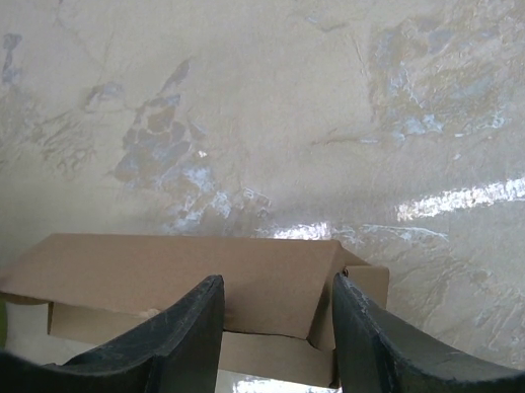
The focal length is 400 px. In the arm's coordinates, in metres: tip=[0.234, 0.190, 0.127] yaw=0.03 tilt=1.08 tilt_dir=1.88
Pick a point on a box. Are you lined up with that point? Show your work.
Box: at (101, 283)
Where the gripper would land if lowered vertically: (277, 286)
Gap right in the image ≈ -0.085 m
Gap up in the image ≈ 0.002 m
Image right, in the arm's axes = (cos(yaw), sin(yaw)) = (cos(0.03), sin(0.03)) = (1.000, 0.030)
Image up, in the arm's axes = (-sin(yaw), cos(yaw)) = (-0.030, 1.000)
Move = gap right × image right + gap up × image up = -0.085 × (1.000, 0.030) + 0.002 × (-0.030, 1.000) = (-0.085, -0.001) m
Goal = tip + move = (0.234, 0.190) + (-0.085, -0.001) = (0.149, 0.189) m
Length of the move = √((-0.085)² + (-0.001)²) = 0.085 m
Lined up (within 0.02 m)? 0.085 ≥ 0.02, so no
